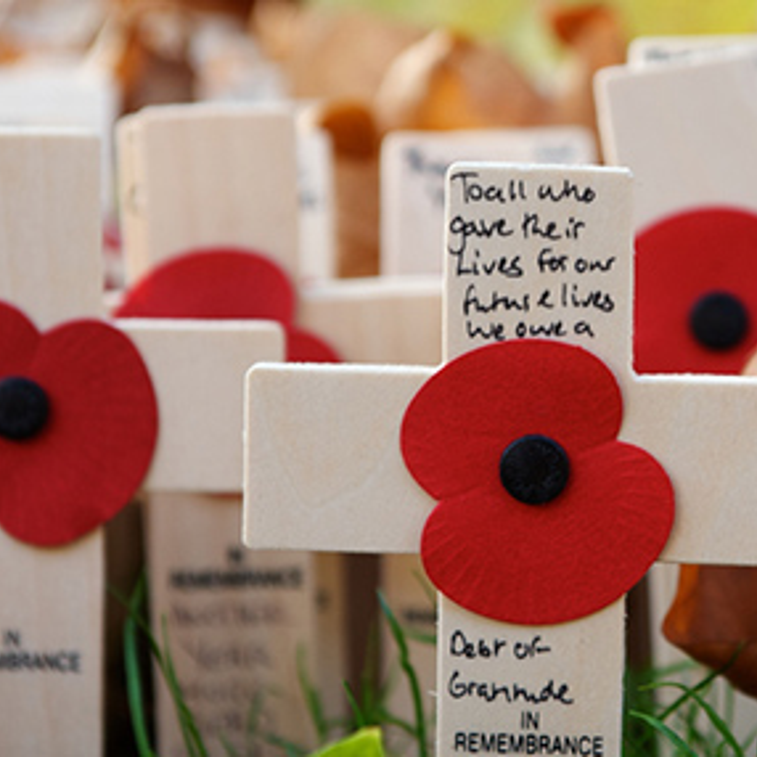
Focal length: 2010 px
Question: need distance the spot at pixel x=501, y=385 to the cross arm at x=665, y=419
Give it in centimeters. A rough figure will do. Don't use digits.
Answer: two centimetres

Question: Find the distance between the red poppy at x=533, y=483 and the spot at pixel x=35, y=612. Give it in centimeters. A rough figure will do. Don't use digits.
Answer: seven centimetres

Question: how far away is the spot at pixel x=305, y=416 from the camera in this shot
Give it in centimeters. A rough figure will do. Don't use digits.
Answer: twenty-three centimetres

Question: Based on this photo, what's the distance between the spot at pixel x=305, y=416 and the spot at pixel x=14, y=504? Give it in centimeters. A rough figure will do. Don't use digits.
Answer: five centimetres

